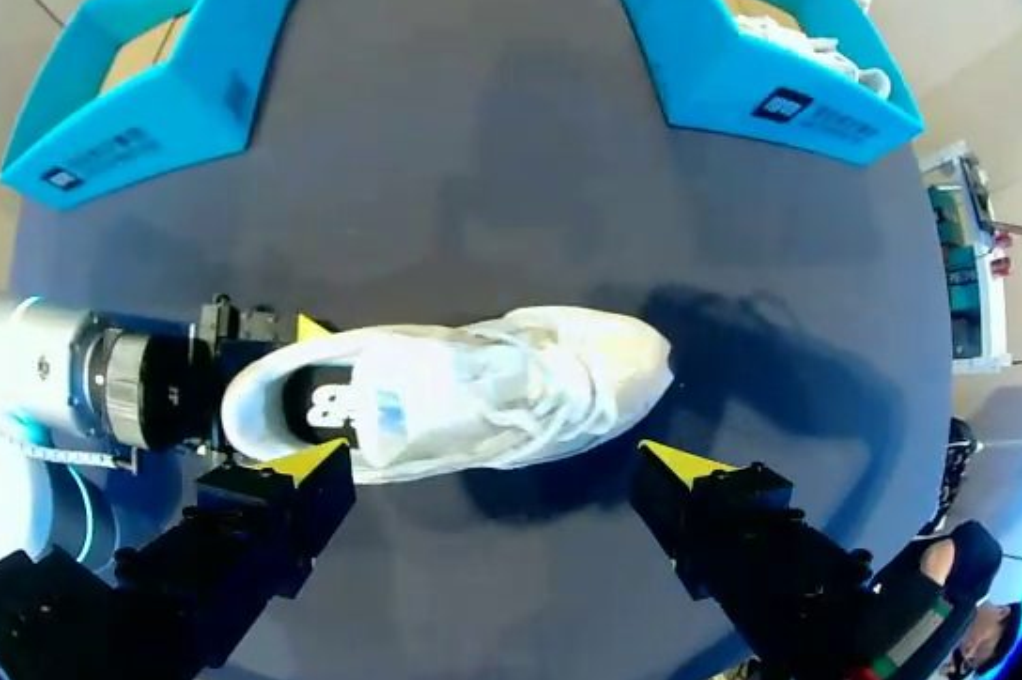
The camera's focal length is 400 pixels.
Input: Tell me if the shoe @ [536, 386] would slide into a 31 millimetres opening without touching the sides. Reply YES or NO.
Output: NO
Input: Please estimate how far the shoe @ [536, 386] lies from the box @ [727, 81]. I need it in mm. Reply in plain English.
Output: The straight-line distance between the shoe @ [536, 386] and the box @ [727, 81] is 293 millimetres.
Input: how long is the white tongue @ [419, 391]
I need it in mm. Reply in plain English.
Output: Physically, the white tongue @ [419, 391] is about 93 millimetres in length.
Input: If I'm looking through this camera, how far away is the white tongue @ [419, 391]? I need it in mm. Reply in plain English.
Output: The range from the camera to the white tongue @ [419, 391] is 194 millimetres.
